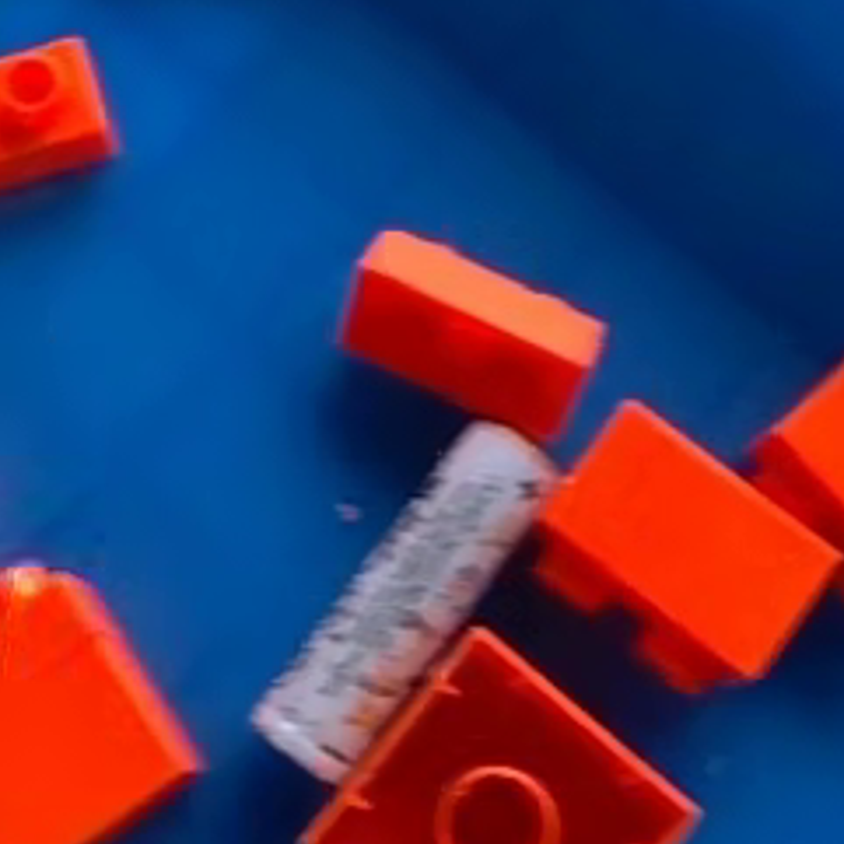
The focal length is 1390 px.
Input: Checking: how far is the battery from my camera right now?
[A] 60.5 centimetres
[B] 31.0 centimetres
[C] 8.2 centimetres
[D] 15.9 centimetres
Output: [D]
Input: I'm curious how wide the battery is.
[A] 1.3 centimetres
[B] 2.4 centimetres
Output: [A]
Input: The length of the battery is what?
[A] 1.0 centimetres
[B] 0.5 centimetres
[C] 4.4 centimetres
[D] 2.1 centimetres
Output: [C]
